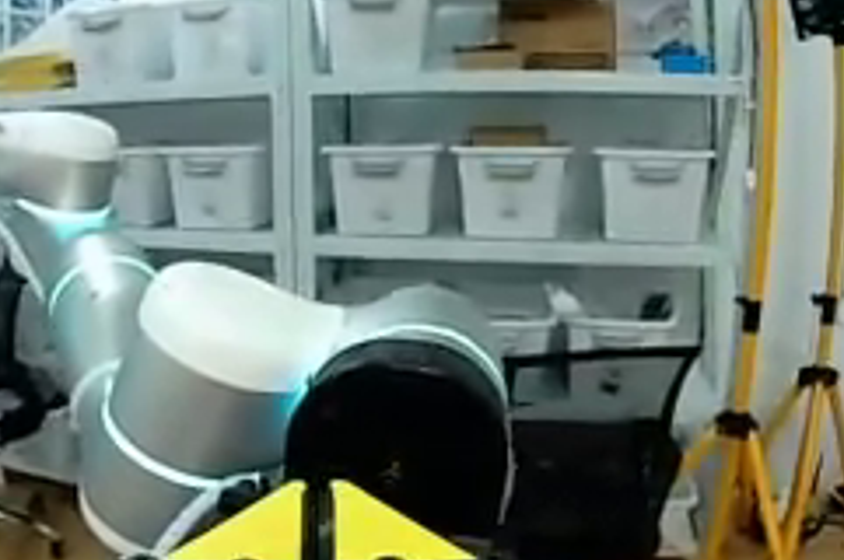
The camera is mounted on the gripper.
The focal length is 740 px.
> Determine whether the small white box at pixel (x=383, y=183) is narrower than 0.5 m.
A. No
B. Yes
B. Yes
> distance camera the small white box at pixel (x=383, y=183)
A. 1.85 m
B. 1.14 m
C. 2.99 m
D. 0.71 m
A. 1.85 m
